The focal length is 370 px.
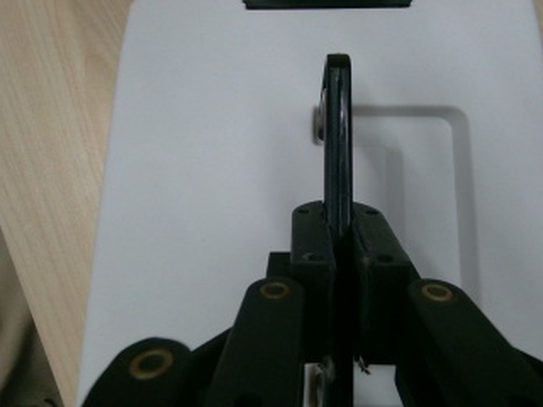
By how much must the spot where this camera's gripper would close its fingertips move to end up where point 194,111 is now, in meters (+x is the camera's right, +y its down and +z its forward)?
(-0.045, -0.041, 0.027)

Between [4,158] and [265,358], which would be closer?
[265,358]

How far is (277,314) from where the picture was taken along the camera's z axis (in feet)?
0.212

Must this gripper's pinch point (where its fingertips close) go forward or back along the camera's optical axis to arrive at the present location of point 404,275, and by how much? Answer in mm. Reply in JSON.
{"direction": "back", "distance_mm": 43}

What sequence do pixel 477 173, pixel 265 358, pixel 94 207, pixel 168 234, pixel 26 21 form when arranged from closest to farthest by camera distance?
pixel 265 358, pixel 168 234, pixel 477 173, pixel 94 207, pixel 26 21

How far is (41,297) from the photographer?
0.167 m

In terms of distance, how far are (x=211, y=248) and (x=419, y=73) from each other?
0.105 metres

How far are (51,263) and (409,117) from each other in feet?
0.536

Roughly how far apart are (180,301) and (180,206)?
31 millimetres

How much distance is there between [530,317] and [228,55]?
154 mm

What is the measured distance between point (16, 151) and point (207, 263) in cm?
12.5

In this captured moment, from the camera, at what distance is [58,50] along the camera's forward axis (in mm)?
191

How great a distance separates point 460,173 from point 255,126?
0.091 meters

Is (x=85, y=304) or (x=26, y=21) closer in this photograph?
(x=85, y=304)

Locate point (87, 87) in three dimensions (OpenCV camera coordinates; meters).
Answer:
(-0.090, -0.057, 0.186)

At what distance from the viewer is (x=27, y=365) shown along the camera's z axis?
0.255 metres

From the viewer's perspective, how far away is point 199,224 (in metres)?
0.125

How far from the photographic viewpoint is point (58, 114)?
184 millimetres

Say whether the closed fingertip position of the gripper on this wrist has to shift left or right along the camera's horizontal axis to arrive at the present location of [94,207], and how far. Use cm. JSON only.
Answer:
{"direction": "left", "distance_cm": 9.7}

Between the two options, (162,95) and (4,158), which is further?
(4,158)

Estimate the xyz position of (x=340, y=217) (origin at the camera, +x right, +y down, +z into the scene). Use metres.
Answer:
(0.016, 0.003, 0.085)

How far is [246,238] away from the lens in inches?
4.79

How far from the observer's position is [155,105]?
14.1 centimetres

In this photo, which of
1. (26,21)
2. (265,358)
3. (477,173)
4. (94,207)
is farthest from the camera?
(26,21)

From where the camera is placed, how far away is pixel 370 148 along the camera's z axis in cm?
12.7

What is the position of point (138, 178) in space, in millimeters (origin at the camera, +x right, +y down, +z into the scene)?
(-46, -9, 133)

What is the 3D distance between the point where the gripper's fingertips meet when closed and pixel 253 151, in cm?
3.8
